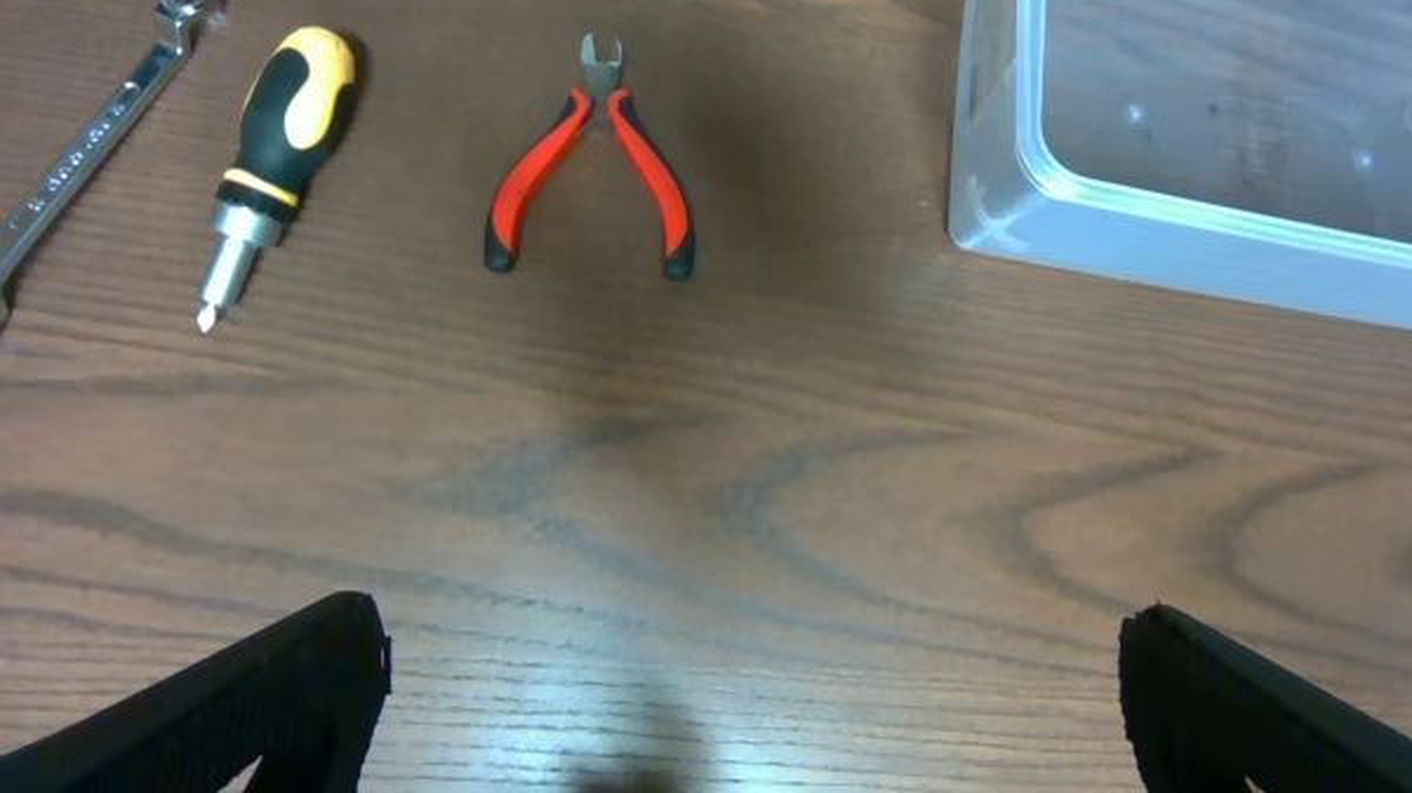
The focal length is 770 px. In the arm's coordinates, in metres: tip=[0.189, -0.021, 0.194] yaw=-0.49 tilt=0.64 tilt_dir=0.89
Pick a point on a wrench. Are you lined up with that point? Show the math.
Wrench: pixel (191, 5)
Where the gripper would land, going straight down: (679, 548)
Gap right in the image ≈ -0.195 m
Gap up in the image ≈ 0.204 m
Image right, in the arm's axes = (cos(yaw), sin(yaw)) = (cos(-0.49), sin(-0.49)) = (0.882, -0.471)
Image up, in the arm's axes = (-sin(yaw), cos(yaw)) = (0.471, 0.882)
Move = gap right · image right + gap up · image up = -0.195 · (0.882, -0.471) + 0.204 · (0.471, 0.882) = (-0.076, 0.272) m
New position = tip + move = (0.189, -0.021) + (-0.076, 0.272) = (0.113, 0.251) m
Length of the move = √((-0.076)² + 0.272²) = 0.282 m
Lined up (within 0.02 m)? 0.282 ≥ 0.02, so no
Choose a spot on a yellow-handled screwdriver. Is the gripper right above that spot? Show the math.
Yellow-handled screwdriver: pixel (300, 100)
Where the gripper would land, going straight down: (679, 548)
Gap right in the image ≈ -0.143 m
Gap up in the image ≈ 0.160 m
Image right, in the arm's axes = (cos(yaw), sin(yaw)) = (cos(-0.49), sin(-0.49)) = (0.882, -0.471)
Image up, in the arm's axes = (-sin(yaw), cos(yaw)) = (0.471, 0.882)
Move = gap right · image right + gap up · image up = -0.143 · (0.882, -0.471) + 0.160 · (0.471, 0.882) = (-0.051, 0.208) m
New position = tip + move = (0.189, -0.021) + (-0.051, 0.208) = (0.138, 0.187) m
Length of the move = √((-0.051)² + 0.208²) = 0.214 m
Lined up (within 0.02 m)? 0.214 ≥ 0.02, so no
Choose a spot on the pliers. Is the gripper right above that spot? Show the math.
Pliers: pixel (525, 180)
Where the gripper would land, going straight down: (679, 548)
Gap right in the image ≈ -0.065 m
Gap up in the image ≈ 0.142 m
Image right, in the arm's axes = (cos(yaw), sin(yaw)) = (cos(-0.49), sin(-0.49)) = (0.882, -0.471)
Image up, in the arm's axes = (-sin(yaw), cos(yaw)) = (0.471, 0.882)
Move = gap right · image right + gap up · image up = -0.065 · (0.882, -0.471) + 0.142 · (0.471, 0.882) = (0.010, 0.156) m
New position = tip + move = (0.189, -0.021) + (0.010, 0.156) = (0.199, 0.135) m
Length of the move = √(0.010² + 0.156²) = 0.156 m
Lined up (within 0.02 m)? 0.156 ≥ 0.02, so no
